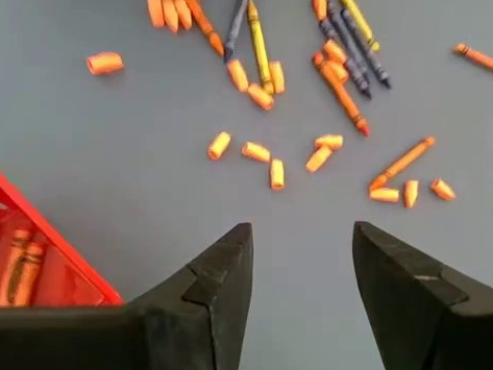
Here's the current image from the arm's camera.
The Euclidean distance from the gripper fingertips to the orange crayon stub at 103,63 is 23.4cm.
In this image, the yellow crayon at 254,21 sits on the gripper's left.
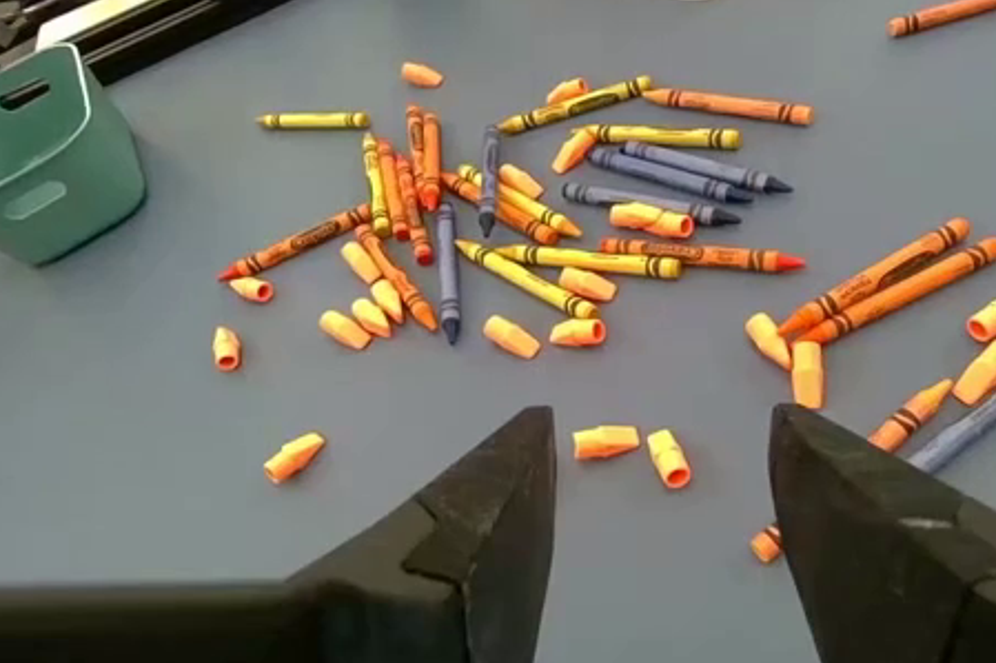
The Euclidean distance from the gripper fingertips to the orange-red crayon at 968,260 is 22.1cm.
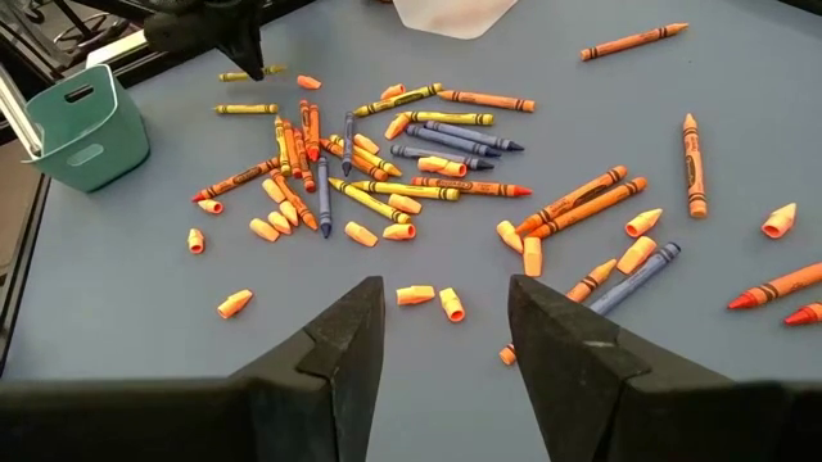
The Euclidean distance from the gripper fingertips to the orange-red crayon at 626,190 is 22.2cm.
